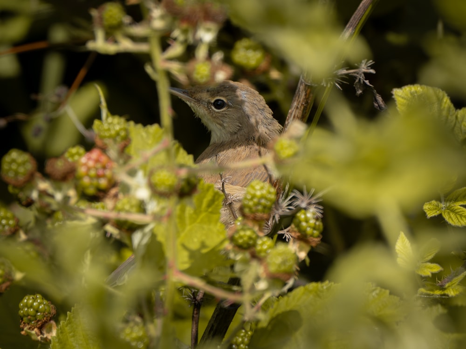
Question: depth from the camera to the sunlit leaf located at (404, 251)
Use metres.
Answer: 0.301 metres

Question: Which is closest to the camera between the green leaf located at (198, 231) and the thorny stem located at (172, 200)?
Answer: the thorny stem

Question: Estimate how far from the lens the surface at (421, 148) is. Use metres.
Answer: 0.201 metres

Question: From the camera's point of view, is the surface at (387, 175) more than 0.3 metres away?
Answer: nope

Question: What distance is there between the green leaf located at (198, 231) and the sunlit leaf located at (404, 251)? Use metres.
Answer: 0.075 metres

